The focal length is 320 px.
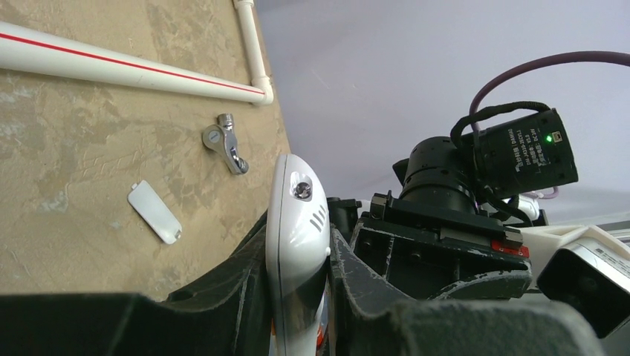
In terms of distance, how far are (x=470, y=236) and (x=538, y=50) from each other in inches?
27.13

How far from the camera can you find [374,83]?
0.731 meters

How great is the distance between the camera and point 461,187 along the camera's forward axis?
232 mm

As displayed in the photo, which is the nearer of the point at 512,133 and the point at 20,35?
the point at 20,35

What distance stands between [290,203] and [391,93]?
2.250 feet

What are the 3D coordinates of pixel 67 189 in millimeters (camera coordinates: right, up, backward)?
(-167, -6, -210)

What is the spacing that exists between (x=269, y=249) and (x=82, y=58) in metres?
0.210

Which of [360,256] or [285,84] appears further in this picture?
[285,84]

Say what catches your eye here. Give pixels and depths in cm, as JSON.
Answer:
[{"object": "slim white plastic remote control", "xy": [297, 237], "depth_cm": 9.6}]

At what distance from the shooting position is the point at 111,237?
0.775 feet

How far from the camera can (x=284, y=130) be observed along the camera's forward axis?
72.4cm

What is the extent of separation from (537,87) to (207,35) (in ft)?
2.279

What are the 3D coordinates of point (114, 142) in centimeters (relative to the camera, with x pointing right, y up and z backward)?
(-16.5, 3.0, -25.3)

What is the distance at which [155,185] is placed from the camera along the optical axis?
29.1cm

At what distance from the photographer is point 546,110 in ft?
0.734

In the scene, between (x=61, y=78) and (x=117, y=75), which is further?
(x=117, y=75)

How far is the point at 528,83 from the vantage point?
0.704 metres

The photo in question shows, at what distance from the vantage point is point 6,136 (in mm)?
181
